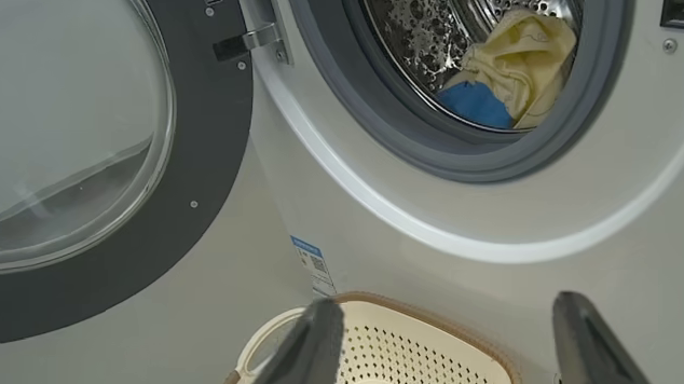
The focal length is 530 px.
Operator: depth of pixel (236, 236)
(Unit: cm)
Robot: 108.9 centimeters
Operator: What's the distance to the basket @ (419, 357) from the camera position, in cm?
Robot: 61.9 centimeters
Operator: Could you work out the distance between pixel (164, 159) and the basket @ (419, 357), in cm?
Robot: 34.6 centimeters
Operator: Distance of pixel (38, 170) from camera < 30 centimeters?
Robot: No
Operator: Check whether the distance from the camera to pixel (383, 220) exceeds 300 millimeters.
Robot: Yes
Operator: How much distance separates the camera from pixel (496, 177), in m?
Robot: 0.458 meters
